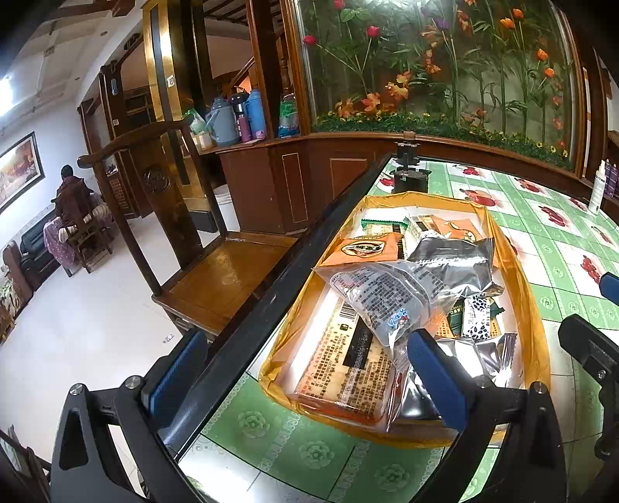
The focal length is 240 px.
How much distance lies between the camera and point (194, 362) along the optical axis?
0.084m

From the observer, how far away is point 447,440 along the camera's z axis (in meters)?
0.096

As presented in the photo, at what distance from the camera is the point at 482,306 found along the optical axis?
14.0 centimetres

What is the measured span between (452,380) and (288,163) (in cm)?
149.7

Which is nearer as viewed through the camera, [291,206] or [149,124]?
[149,124]

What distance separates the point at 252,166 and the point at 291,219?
0.458 meters

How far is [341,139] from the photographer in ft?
4.096

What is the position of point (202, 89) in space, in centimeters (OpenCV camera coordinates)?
(-90.4, -146.4, 150.3)

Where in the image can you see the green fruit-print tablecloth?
(549, 240)

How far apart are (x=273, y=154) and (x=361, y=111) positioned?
589mm

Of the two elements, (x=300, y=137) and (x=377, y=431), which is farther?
(x=300, y=137)

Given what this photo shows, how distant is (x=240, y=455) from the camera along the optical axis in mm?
115

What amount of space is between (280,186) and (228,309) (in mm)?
1060

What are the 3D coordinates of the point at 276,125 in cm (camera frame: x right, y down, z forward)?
(-20.5, -88.0, 136.5)

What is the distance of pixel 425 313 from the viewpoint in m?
0.131

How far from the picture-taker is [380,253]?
19.4 centimetres

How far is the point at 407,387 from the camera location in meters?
0.119

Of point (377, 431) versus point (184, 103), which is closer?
point (377, 431)
